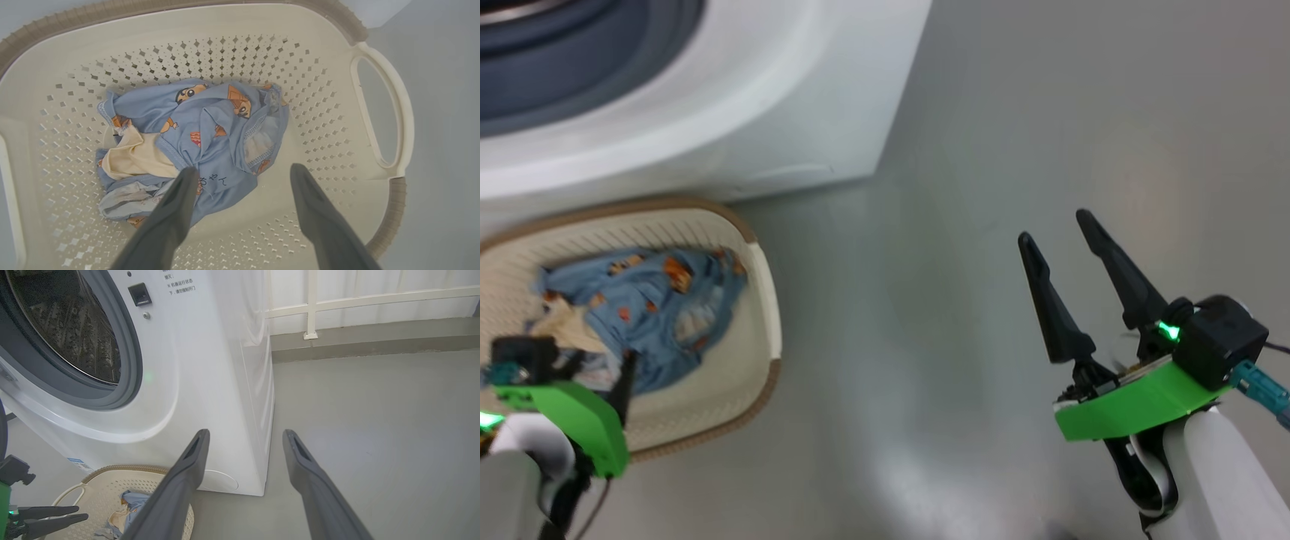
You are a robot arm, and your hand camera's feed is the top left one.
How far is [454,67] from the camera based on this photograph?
376 mm

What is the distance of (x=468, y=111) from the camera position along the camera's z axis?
14.39 inches

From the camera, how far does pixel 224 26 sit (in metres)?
0.208

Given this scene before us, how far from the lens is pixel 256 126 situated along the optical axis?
264 mm

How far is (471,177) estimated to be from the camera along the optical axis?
34.7cm

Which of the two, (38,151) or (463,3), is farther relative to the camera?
(463,3)

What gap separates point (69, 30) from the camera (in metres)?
0.170

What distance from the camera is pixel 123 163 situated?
25.3 cm

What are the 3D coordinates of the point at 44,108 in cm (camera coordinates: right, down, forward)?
(-15.4, -2.0, 18.5)

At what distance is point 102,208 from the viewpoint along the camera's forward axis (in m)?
0.232

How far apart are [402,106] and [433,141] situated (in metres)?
0.252

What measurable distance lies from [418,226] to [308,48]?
301mm

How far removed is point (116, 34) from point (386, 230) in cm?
25.5

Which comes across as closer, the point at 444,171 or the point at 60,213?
the point at 60,213

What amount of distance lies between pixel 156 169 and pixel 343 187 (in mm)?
192

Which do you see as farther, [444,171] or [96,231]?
[444,171]

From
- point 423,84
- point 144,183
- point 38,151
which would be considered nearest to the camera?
point 38,151

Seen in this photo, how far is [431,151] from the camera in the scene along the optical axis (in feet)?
1.124

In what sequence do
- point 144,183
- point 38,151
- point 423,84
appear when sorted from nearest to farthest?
point 38,151
point 144,183
point 423,84

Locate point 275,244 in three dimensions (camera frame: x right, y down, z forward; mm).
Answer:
(32, 101, 216)

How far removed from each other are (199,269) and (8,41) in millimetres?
223

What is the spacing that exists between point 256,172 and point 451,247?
327 millimetres

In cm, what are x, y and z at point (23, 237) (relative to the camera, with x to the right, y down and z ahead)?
(-13.9, 6.6, 15.1)
